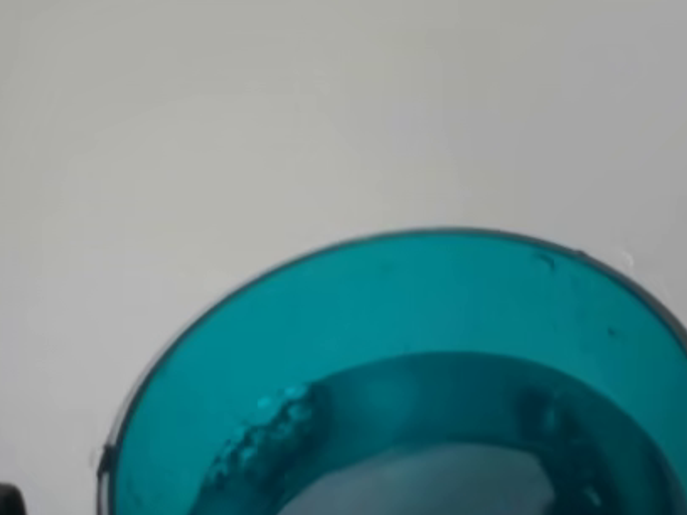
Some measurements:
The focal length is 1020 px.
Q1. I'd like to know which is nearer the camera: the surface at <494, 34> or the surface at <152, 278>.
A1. That's the surface at <152, 278>.

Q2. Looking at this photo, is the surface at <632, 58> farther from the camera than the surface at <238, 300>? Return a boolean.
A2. true

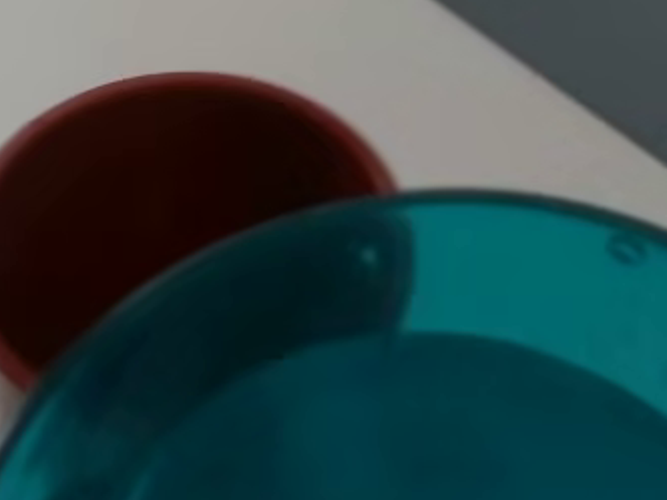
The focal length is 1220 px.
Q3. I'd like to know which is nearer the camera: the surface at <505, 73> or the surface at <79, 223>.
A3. That's the surface at <79, 223>.

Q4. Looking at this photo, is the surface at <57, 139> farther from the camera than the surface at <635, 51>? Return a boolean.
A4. false

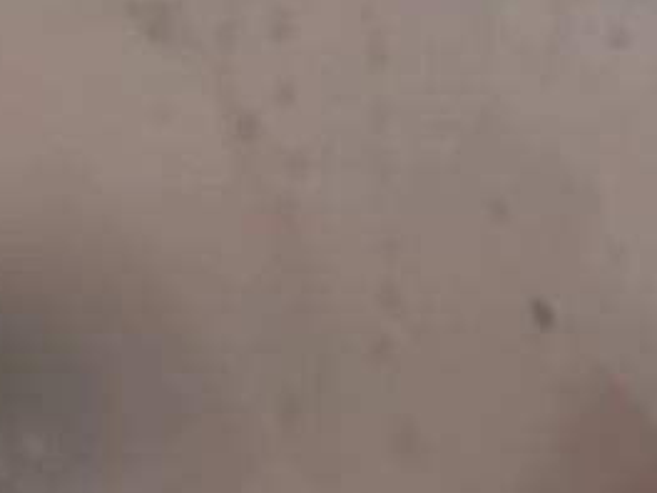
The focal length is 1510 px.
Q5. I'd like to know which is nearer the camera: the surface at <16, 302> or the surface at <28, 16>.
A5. That's the surface at <16, 302>.

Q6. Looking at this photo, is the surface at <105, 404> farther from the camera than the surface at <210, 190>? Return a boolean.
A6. false

